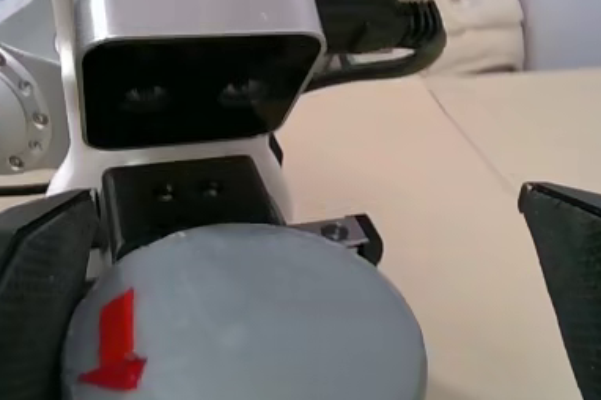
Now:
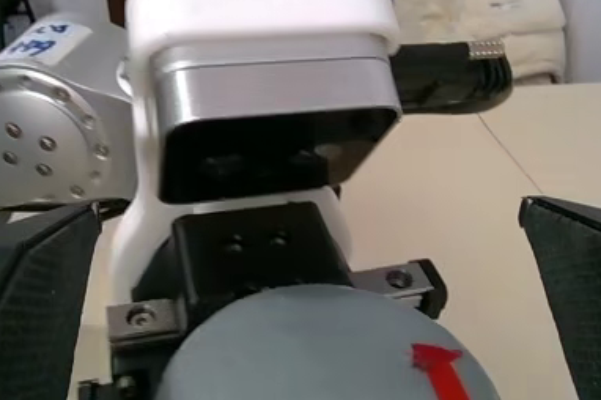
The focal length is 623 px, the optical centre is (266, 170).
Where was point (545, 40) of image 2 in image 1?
[503, 34]
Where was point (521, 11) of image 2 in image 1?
[480, 7]
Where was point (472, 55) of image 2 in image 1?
out of view
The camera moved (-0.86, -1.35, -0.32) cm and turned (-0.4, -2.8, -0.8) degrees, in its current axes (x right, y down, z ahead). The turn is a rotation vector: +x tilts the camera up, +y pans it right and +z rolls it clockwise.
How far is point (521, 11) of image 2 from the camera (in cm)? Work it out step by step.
Match in image 1: (480, 7)
Lens distortion: small
Corrected for the turn = (480, 7) rotated by (0.4, 2.8, 0.8) degrees = (517, 3)
Disparity in y = 3 - 11 = -8 px, too small to triangulate
Estimated depth ~ 97.9 cm
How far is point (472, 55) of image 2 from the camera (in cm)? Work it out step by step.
Match in image 1: out of view, so can't triangulate
Estimated depth ~ 12.8 cm
